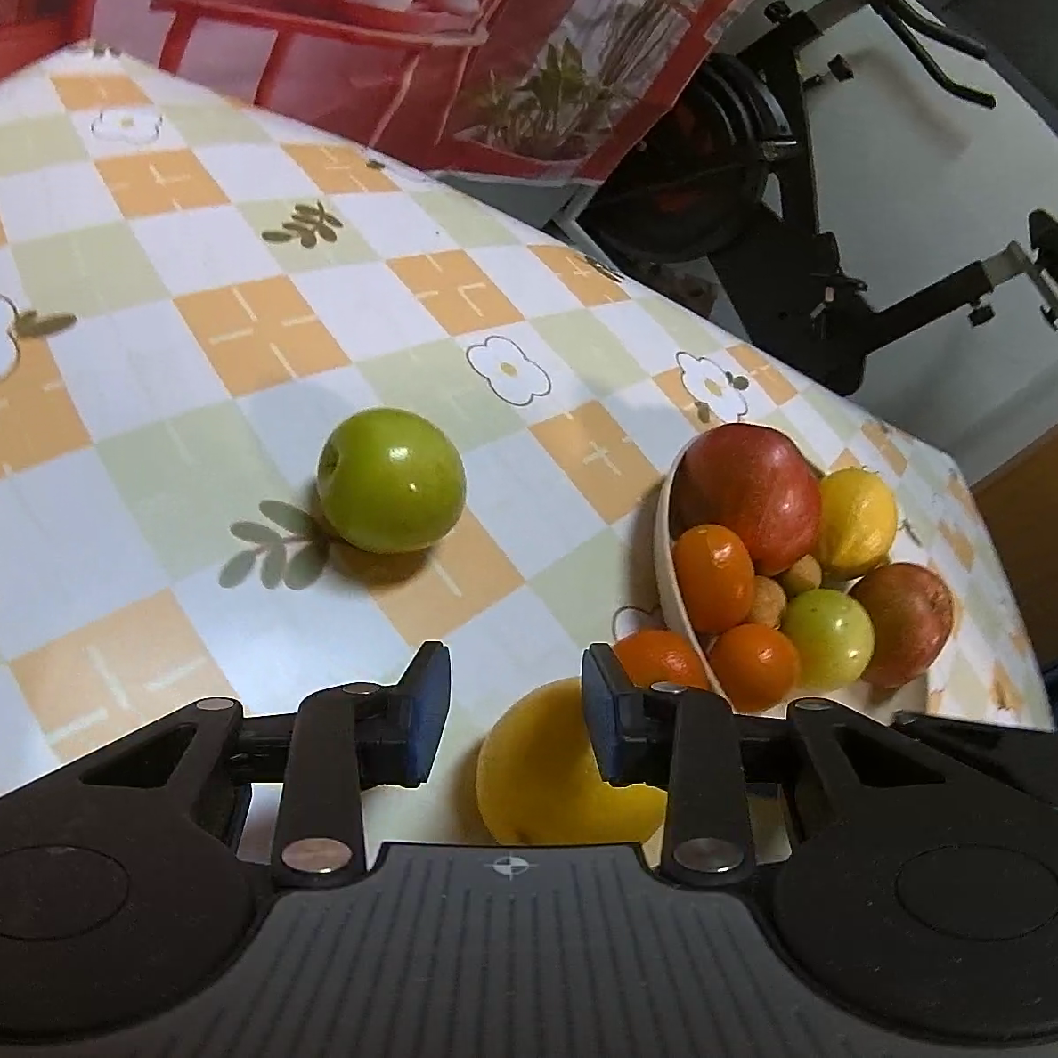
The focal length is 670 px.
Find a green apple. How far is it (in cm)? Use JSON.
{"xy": [389, 473], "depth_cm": 18.8}
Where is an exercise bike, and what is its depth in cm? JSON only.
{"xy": [686, 195], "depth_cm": 122.2}
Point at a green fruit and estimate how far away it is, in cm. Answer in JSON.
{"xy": [829, 630], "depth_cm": 25.4}
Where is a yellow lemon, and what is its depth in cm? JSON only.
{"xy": [859, 505], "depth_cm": 30.3}
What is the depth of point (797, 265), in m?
1.15
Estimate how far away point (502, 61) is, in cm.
78.4
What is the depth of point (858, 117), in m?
1.14
